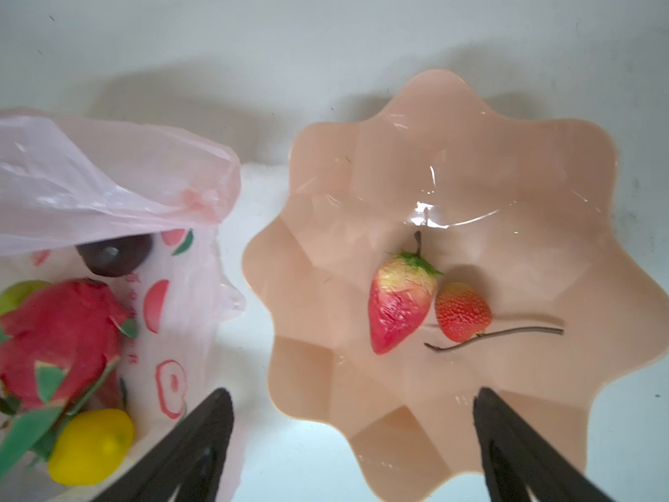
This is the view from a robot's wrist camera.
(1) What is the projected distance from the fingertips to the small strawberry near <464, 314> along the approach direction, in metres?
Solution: Approximately 0.10 m.
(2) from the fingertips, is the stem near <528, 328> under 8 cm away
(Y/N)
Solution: N
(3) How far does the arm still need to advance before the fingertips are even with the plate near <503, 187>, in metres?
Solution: It's 0.14 m.
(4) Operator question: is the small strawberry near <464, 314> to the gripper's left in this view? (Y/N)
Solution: N
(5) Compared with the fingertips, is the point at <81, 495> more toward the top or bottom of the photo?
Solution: The point at <81, 495> is closer to the bottom edge than the fingertips.
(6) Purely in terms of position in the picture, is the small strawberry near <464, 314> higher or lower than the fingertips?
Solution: The small strawberry near <464, 314> is higher in the picture.
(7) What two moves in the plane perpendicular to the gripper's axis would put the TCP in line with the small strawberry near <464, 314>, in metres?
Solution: In gripper coordinates, pointing the fingers straight at the small strawberry near <464, 314> calls for a shift of 0.08 m to the right and 0.04 m down.
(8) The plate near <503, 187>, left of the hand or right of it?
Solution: It's right for the plate near <503, 187>.
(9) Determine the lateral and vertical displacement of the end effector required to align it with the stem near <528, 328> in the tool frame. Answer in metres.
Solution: To line the gripper up with the stem near <528, 328> in its own frame, it should move 0.13 m to the right and 0.05 m down.
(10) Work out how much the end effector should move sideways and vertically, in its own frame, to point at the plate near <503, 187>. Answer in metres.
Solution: Aligning the claw with the plate near <503, 187> in the gripper's own frame takes 0.11 m to the right and 0.03 m up.
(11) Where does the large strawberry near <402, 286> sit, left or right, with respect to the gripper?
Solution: Easy: right.
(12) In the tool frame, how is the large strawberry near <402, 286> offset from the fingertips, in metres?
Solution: Shift 0.04 m to the right, 0.03 m down and 0.11 m forward.
